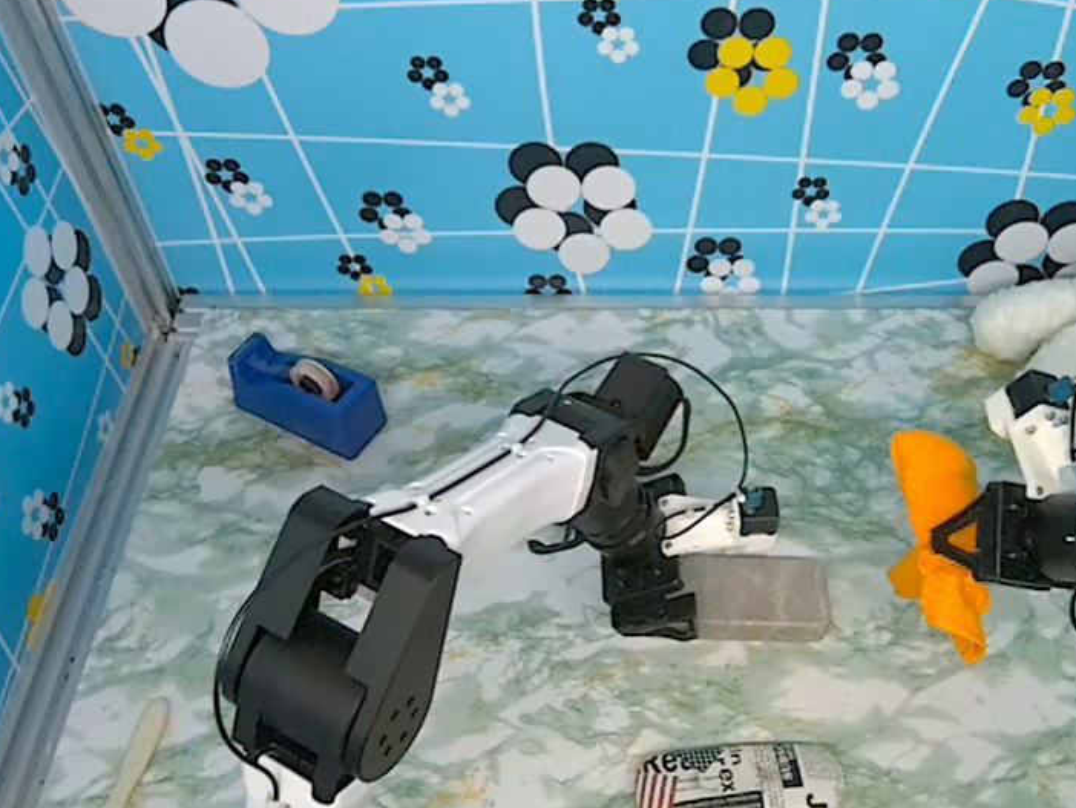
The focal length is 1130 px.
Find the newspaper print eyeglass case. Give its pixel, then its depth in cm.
(701, 785), 86.1 cm
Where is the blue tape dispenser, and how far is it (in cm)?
(339, 413), 106.1 cm
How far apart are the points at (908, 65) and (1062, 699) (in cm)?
58.5
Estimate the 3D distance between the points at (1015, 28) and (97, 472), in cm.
98.6
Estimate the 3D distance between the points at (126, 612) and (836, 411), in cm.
69.1
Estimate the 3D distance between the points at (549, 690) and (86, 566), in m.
0.465
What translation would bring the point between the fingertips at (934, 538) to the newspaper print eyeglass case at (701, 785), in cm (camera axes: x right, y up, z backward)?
-17.2, -19.1, -2.1
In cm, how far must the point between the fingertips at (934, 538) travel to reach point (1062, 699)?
22.5
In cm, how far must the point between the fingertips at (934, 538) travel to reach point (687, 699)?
25.3
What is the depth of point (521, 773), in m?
0.903
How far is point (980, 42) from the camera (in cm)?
103.0
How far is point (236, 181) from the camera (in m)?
1.154
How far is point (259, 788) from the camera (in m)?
0.583
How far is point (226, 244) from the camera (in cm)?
121.5
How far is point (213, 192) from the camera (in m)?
1.164
